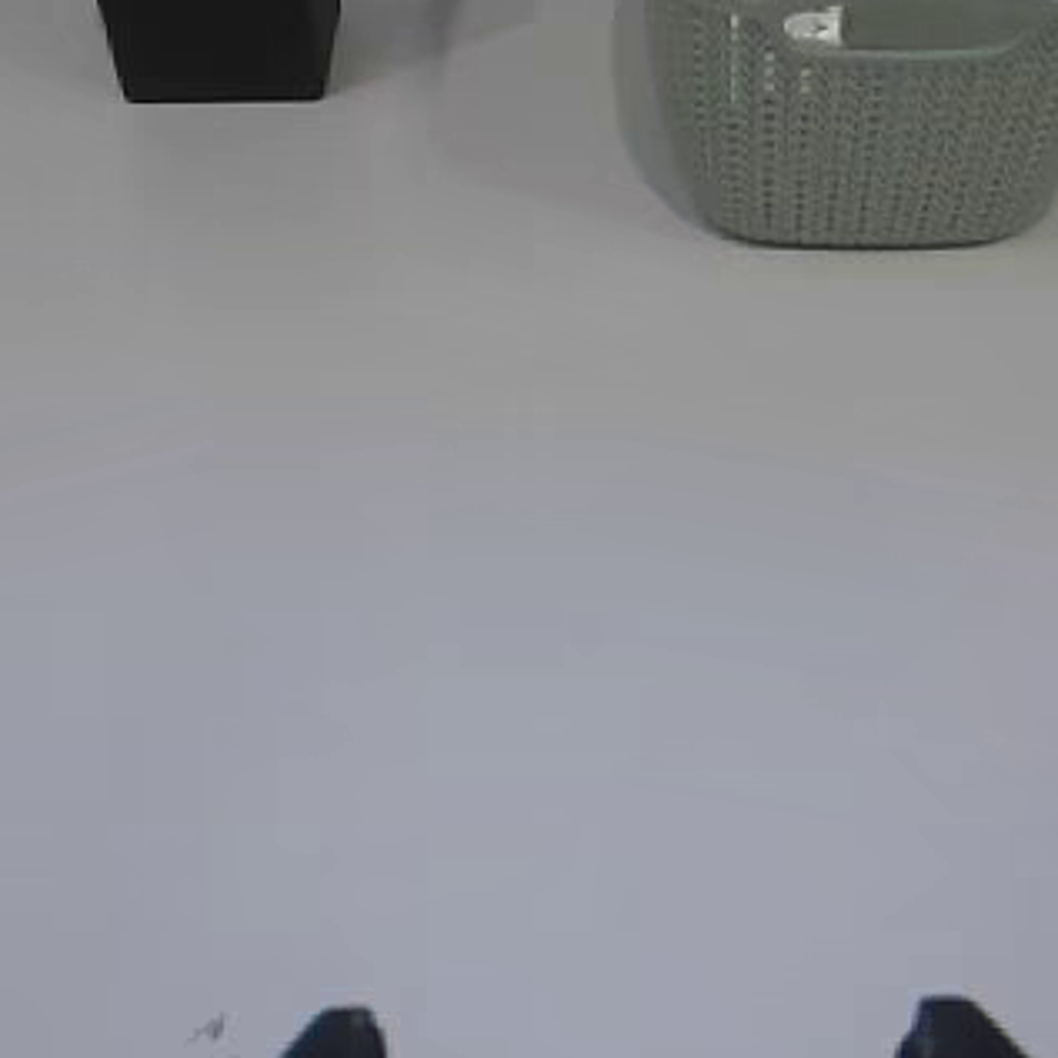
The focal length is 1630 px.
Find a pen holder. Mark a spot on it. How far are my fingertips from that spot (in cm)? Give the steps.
Where the fingertips would meet: pixel (632, 1052), depth: about 12.1 cm
Pen holder: pixel (211, 31), depth: about 58.6 cm
Ahead = object depth - fingertip depth = 58.6 - 12.1 = 46.5 cm
Right of the fingertips: about -15.4 cm
Down from the fingertips: about -26.6 cm
Straight-line distance = sqrt(ahead^2 + right^2 + down^2) = sqrt(46.5^2 + (-15.4)^2 + (-26.6)^2) = 55.7 cm
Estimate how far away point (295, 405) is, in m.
0.501
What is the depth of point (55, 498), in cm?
47.6
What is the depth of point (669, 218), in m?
0.558
